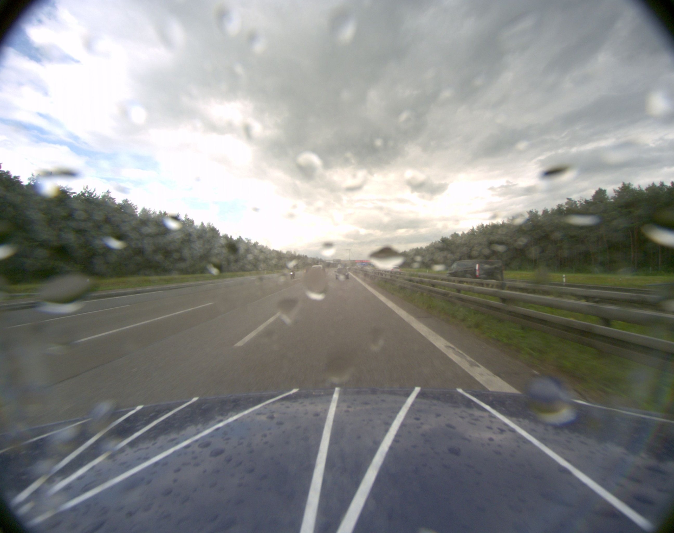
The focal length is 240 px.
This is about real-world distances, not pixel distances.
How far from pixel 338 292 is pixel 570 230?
2200 inches

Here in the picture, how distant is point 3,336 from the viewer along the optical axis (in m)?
6.36

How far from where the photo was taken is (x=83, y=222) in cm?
3030

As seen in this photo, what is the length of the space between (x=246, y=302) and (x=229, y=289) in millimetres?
8289

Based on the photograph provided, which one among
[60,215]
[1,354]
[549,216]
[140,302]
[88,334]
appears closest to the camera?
[1,354]

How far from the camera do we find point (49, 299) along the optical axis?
14676 millimetres

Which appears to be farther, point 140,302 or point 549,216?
point 549,216

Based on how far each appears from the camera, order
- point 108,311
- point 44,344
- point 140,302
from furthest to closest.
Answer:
point 140,302 → point 108,311 → point 44,344

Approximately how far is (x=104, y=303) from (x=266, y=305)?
9260 mm

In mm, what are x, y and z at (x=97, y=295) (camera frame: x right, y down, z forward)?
(-17176, 1849, 16884)

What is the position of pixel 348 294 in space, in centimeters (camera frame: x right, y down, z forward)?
(54, 136, 1262)

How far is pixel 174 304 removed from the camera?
1138cm

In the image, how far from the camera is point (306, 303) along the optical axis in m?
10.6

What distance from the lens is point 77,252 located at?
28.5 m

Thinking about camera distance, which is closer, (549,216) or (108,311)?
(108,311)

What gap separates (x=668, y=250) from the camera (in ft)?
151

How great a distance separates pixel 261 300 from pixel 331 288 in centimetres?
650

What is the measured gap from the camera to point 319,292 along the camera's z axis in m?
15.1

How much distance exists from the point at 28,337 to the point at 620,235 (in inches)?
2617

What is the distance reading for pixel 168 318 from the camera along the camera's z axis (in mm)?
8206

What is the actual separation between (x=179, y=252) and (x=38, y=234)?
970 inches

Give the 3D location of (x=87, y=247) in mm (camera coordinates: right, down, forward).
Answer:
(-32188, -2780, 30365)

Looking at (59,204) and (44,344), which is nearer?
(44,344)
